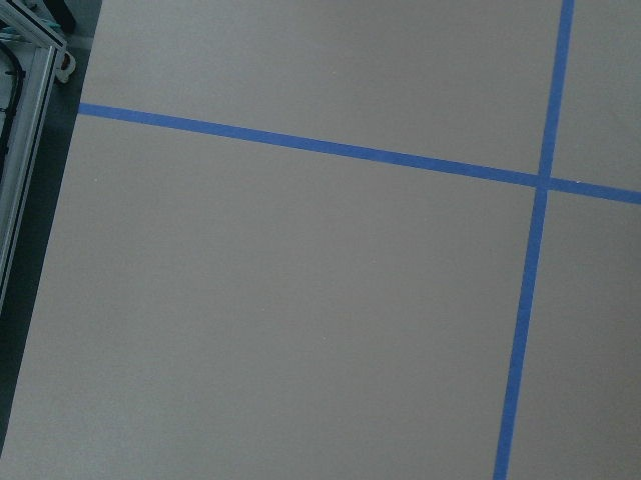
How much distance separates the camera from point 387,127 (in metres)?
0.393

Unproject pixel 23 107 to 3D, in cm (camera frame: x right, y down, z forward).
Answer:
(-40.1, -18.2, 62.6)

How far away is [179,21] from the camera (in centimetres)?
41.4

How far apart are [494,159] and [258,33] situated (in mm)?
230

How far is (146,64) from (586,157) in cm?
38.3

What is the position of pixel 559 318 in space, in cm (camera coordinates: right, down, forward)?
(19.0, 6.1, 36.9)

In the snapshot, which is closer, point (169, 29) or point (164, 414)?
point (164, 414)

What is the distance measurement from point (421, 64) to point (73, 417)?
41.9cm

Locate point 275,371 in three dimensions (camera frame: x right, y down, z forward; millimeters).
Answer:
(-37, 107, 382)

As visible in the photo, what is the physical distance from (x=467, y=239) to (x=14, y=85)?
2.097 feet

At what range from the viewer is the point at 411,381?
1.226 feet

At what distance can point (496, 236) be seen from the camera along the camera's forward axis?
37.8cm

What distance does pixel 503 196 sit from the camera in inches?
14.99

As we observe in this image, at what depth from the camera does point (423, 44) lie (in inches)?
15.64

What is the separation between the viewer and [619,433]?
358 millimetres

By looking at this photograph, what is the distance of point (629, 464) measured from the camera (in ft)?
1.167

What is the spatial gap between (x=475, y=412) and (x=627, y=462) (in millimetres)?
120

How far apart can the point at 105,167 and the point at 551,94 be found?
38.4 centimetres

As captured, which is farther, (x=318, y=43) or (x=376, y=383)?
(x=318, y=43)

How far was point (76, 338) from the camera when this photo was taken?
395 mm

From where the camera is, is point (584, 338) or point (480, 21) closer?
point (584, 338)
